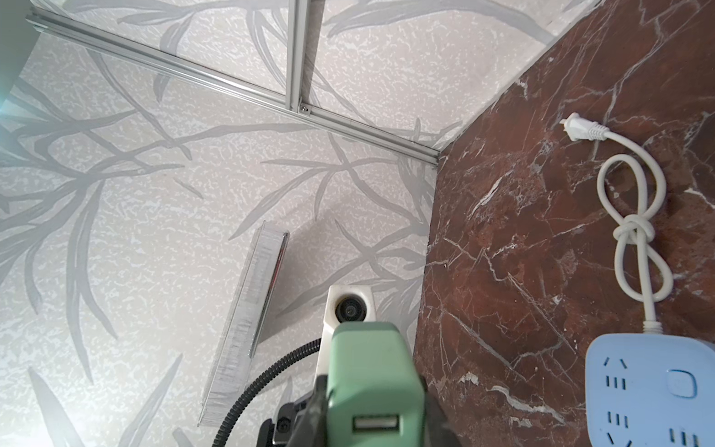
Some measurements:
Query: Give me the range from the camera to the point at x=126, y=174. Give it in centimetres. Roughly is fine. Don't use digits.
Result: sixty-nine centimetres
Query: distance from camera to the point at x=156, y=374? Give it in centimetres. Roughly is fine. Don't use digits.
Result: sixty-three centimetres
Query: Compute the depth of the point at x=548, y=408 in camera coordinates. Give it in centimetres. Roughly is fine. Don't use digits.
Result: thirty-two centimetres
